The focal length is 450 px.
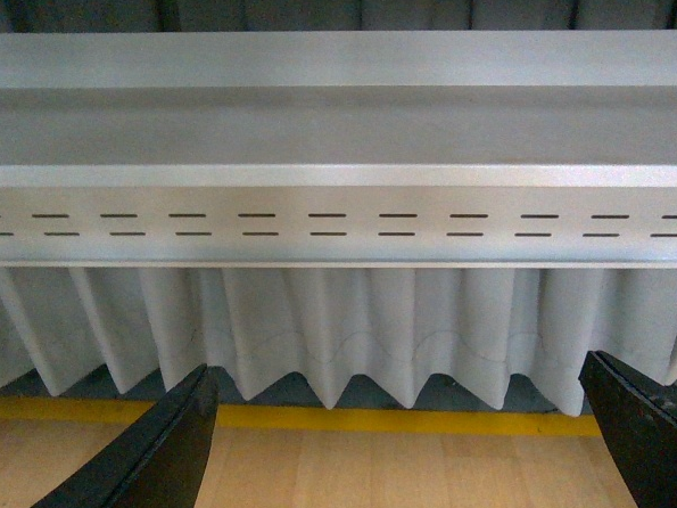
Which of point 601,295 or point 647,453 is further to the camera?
point 601,295

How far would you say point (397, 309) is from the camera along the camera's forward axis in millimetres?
733

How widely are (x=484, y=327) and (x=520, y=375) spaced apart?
140mm

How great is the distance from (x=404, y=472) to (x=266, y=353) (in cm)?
30.4

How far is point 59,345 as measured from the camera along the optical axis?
80.6 cm

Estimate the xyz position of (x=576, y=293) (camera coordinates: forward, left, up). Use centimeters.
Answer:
(70.9, -37.8, -6.2)

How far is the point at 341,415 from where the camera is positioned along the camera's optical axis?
2.740 ft

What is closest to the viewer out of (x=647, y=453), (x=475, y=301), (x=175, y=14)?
(x=647, y=453)

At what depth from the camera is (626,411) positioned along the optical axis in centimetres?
8.3

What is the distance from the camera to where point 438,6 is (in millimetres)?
549

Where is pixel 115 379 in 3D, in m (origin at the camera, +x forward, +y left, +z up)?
(0.804, 0.398, -0.225)

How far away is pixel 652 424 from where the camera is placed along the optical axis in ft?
0.25

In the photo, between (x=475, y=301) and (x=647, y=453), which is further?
(x=475, y=301)

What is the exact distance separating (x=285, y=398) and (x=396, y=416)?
0.21m

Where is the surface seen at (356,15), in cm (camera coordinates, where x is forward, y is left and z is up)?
(55.8, -2.2, 29.2)

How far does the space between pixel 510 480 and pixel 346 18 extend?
28.54 inches

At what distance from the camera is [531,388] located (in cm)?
81.6

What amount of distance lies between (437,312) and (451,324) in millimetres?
31

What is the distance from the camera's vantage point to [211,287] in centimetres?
79.2

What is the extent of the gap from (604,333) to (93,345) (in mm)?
914

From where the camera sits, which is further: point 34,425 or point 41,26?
point 34,425

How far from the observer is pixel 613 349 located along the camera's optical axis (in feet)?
2.48

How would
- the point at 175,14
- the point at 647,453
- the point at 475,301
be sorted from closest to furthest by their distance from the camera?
the point at 647,453
the point at 175,14
the point at 475,301
